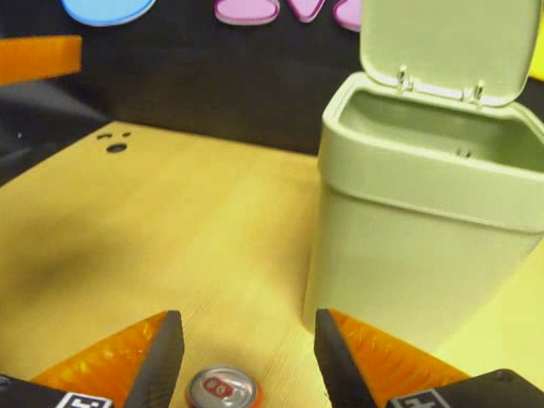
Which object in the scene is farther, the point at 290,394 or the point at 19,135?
the point at 19,135

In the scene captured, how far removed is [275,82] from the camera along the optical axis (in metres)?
0.597

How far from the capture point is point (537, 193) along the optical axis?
0.179 meters

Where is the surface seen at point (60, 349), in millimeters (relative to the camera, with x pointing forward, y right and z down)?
(327, -252, 212)

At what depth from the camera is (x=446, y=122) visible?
0.358 m

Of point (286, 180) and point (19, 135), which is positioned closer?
point (286, 180)

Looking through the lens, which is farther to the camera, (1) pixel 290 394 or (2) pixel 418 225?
(1) pixel 290 394

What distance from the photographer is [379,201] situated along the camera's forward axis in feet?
0.744

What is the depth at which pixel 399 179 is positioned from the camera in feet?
0.697

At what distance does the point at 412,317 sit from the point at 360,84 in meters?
0.279

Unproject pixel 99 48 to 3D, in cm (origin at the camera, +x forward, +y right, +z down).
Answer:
(62.8, -38.8, -39.2)

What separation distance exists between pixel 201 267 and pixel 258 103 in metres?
0.381

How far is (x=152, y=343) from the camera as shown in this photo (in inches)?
4.60

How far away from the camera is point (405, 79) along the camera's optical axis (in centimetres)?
34.4

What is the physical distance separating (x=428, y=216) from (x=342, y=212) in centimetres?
6.4

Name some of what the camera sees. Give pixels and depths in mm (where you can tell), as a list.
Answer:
- desktop (117, 237): 511 mm
- garbage bin (433, 204): 214 mm
- pop can (223, 396)

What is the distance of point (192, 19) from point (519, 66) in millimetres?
535

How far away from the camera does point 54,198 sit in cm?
58.7
